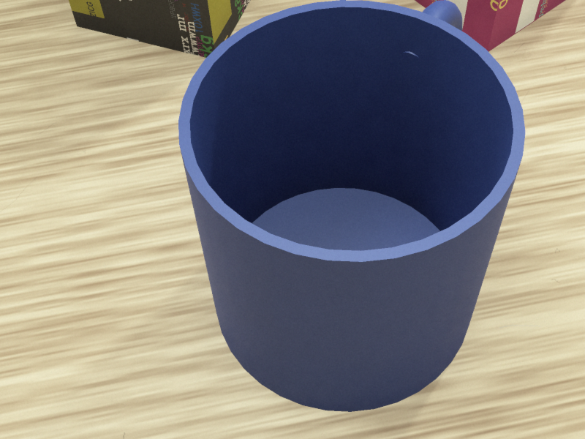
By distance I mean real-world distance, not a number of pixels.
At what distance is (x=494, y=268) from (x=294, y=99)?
94 mm

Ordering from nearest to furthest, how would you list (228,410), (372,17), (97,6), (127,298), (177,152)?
(372,17) → (228,410) → (127,298) → (177,152) → (97,6)

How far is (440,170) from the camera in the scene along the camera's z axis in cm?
27.3

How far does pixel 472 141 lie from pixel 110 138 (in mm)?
152

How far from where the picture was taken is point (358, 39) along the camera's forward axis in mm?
247

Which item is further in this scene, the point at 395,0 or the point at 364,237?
the point at 395,0

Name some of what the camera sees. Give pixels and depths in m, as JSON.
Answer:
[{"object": "mug", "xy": [349, 174], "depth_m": 0.301}]

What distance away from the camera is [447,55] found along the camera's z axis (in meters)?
0.23

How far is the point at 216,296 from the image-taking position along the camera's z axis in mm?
251

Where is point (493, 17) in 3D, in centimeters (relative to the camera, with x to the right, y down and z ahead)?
(8.2, -8.2, 33.5)

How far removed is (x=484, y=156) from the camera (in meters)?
0.24

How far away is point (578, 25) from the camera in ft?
1.18

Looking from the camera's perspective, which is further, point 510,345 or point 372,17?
point 510,345

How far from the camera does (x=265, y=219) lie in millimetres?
301

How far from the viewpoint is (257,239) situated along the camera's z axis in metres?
0.19

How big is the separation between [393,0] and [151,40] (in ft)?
0.36

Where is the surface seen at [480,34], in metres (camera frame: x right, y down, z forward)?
(0.079, -0.078, 0.348)

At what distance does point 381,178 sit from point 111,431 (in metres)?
0.13
